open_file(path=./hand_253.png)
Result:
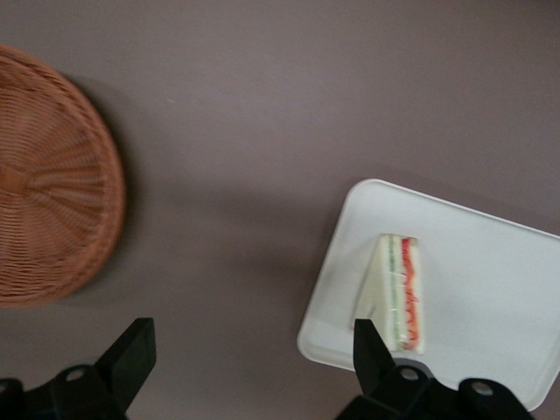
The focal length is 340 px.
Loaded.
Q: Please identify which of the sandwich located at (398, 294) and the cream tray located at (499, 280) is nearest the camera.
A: It's the sandwich.
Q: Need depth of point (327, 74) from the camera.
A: 400 millimetres or so.
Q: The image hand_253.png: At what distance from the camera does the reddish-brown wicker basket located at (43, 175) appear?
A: 409 millimetres or so.
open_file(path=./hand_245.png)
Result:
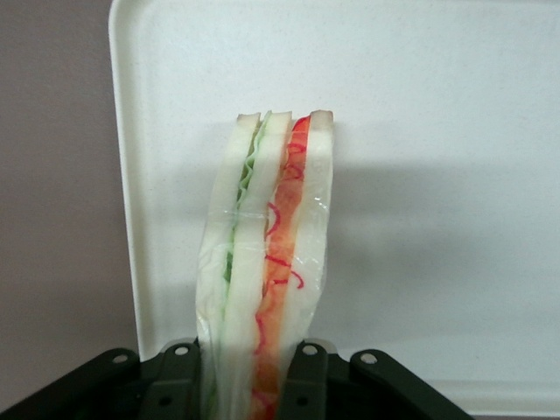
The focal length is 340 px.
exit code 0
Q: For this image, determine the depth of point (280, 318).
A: The camera is 115 millimetres from point (280, 318).
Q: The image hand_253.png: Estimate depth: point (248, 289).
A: Approximately 456 millimetres.
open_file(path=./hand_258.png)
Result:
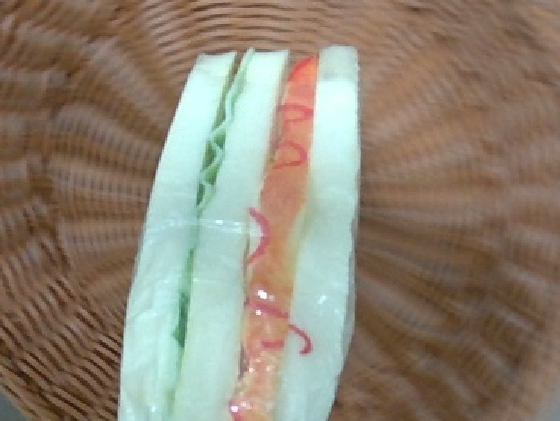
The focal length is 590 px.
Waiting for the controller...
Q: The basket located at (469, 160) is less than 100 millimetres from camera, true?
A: no
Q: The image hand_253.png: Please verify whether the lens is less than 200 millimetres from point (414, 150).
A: no
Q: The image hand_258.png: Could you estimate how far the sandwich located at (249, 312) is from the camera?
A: The camera is 126 millimetres from the sandwich located at (249, 312).
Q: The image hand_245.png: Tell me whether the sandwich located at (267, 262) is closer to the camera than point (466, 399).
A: yes
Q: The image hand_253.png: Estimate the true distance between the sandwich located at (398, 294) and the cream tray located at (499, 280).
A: approx 178 millimetres
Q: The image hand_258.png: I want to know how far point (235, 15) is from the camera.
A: 270 millimetres, roughly.
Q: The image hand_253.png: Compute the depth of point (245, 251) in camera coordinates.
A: Its depth is about 445 millimetres.
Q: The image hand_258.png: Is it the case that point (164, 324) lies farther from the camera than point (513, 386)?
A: no
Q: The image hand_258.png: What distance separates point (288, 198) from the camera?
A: The depth is 139 millimetres.
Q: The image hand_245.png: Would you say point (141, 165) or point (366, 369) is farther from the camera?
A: point (141, 165)
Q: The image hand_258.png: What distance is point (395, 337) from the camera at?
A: Point (395, 337) sits about 287 millimetres away.
